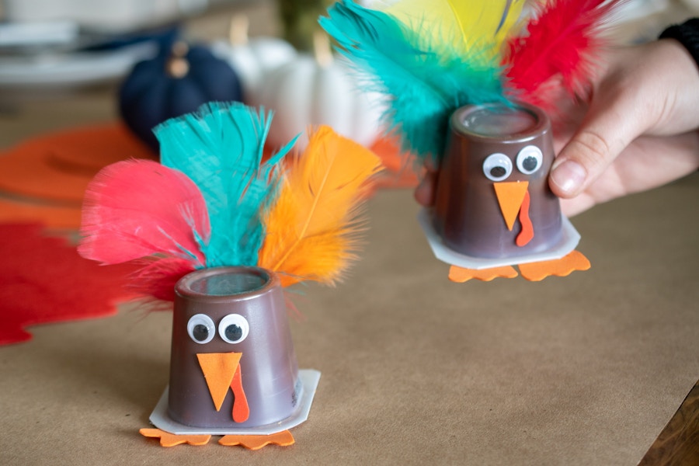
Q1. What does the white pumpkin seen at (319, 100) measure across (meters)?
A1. 0.088

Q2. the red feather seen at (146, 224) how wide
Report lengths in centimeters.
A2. 5.1

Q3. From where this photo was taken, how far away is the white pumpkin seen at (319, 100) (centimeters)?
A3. 84.7

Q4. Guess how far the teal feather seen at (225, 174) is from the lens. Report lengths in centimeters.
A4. 51.4

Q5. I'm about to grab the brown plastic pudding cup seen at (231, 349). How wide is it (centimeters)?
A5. 6.6

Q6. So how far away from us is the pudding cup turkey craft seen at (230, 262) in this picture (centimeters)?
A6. 51.5

